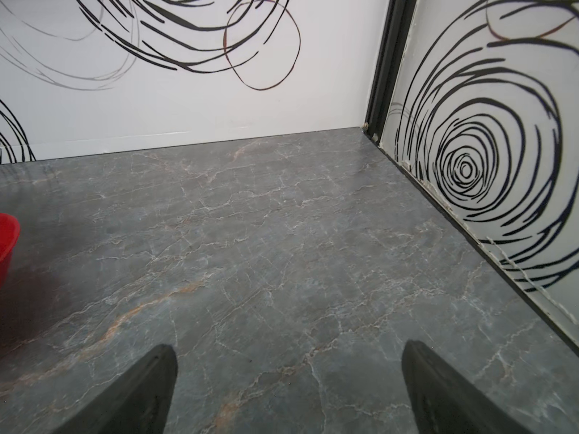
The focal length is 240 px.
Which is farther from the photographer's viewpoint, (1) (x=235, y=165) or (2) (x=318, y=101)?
(2) (x=318, y=101)

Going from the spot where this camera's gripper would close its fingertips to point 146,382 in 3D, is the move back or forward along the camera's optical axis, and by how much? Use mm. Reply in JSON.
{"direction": "back", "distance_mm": 19}

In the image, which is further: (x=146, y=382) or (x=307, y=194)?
(x=307, y=194)

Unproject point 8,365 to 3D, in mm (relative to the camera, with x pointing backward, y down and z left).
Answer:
(-175, 101, 204)

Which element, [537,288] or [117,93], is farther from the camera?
[117,93]

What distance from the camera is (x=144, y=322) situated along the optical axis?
198 mm

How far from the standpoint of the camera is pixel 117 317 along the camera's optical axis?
201 mm

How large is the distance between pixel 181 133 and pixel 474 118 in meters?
0.450

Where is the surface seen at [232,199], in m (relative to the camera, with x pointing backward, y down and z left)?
(-0.309, -0.021, 0.072)

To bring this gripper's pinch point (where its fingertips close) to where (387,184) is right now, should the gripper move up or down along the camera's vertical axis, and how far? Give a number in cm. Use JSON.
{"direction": "up", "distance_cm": 9.2}

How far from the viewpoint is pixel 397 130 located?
452mm

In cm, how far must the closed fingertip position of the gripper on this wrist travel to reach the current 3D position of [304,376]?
9.5

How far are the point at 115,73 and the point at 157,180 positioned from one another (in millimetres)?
181

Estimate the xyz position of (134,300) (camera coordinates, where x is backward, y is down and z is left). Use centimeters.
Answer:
(-21.2, 6.8, 13.6)

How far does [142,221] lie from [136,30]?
0.271 meters

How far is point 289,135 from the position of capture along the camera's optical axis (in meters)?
0.439

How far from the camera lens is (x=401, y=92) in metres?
0.428

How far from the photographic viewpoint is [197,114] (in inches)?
16.86

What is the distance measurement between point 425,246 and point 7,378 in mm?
358

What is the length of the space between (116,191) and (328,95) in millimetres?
376

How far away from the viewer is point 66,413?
15.6 centimetres

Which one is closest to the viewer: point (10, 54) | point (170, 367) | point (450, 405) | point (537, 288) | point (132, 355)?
point (450, 405)

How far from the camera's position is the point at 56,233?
268mm

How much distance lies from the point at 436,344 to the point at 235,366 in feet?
0.500

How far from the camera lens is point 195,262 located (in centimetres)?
24.1

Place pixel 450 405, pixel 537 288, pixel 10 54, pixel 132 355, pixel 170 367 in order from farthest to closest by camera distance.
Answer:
pixel 10 54 → pixel 537 288 → pixel 132 355 → pixel 170 367 → pixel 450 405

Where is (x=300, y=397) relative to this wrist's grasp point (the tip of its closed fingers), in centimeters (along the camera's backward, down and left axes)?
(-6.8, 6.3, -0.9)
